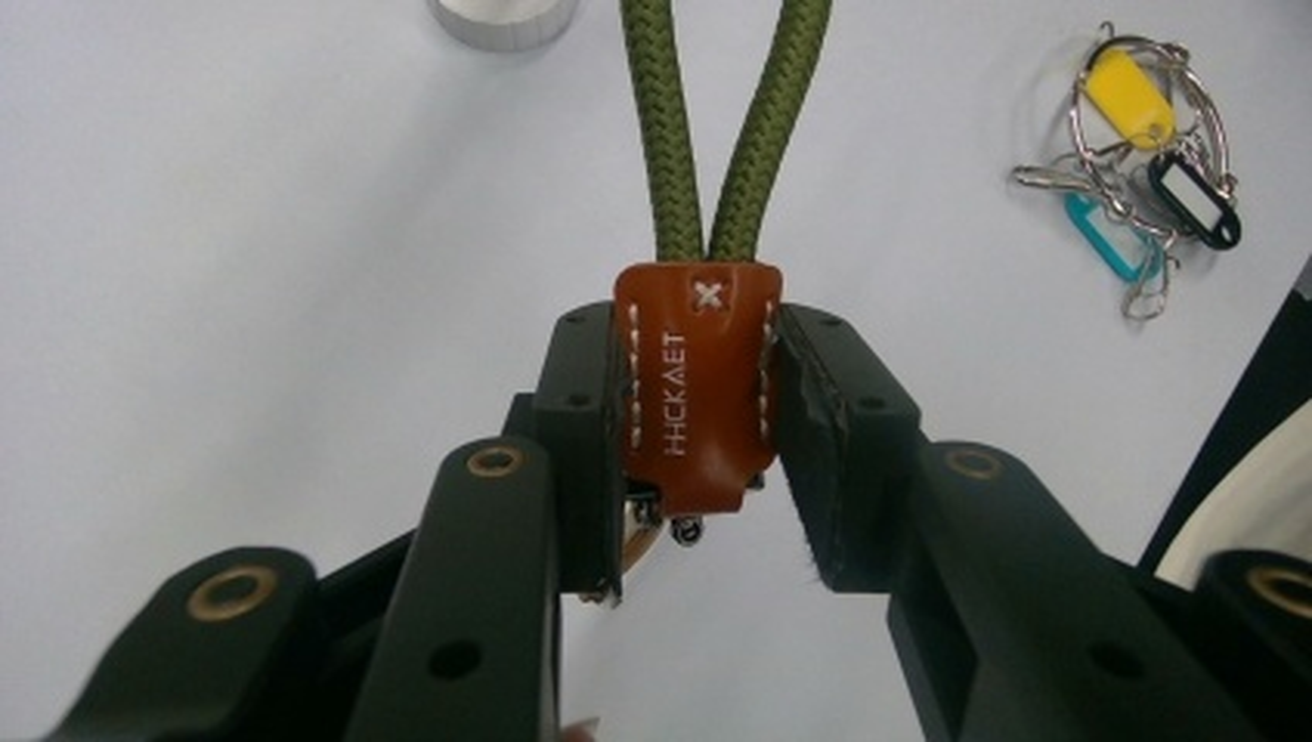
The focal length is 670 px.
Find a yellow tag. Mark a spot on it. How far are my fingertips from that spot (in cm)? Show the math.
Where the fingertips would meet: at (685, 342), depth ≈ 10.8 cm
Yellow tag: at (1121, 91), depth ≈ 27.8 cm
Forward = object depth - fingertip depth = 27.8 - 10.8 = 17.0 cm
Right of the fingertips ≈ 19.0 cm
Down from the fingertips ≈ -11.3 cm
Total distance = √(forward² + right² + down²) = √(17.0² + 19.0² + (-11.3)²) = 27.9 cm
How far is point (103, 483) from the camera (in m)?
0.218
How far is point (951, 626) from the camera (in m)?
0.070
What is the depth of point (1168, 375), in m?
0.266
